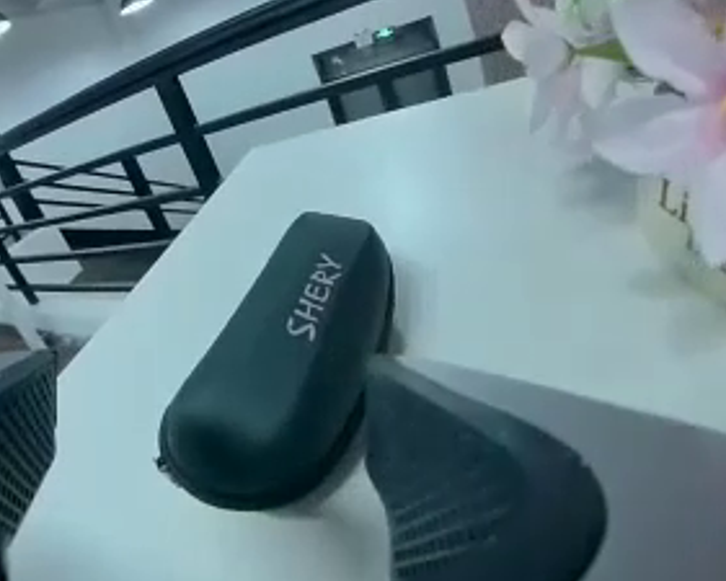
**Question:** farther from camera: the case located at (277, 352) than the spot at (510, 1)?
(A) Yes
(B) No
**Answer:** (B)

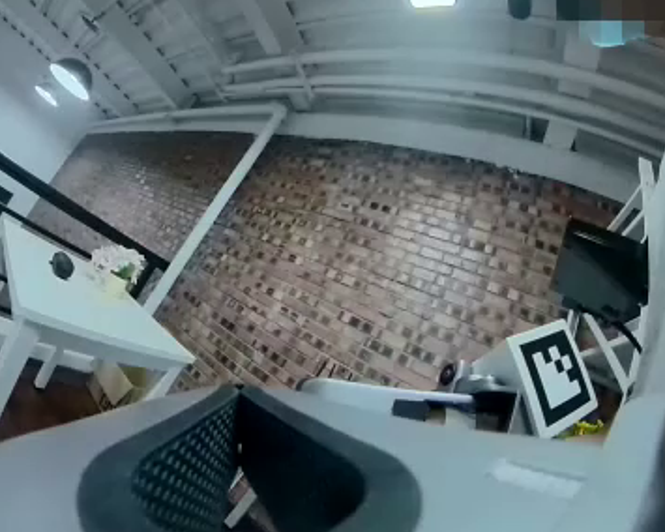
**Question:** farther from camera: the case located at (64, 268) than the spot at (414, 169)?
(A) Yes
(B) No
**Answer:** (B)

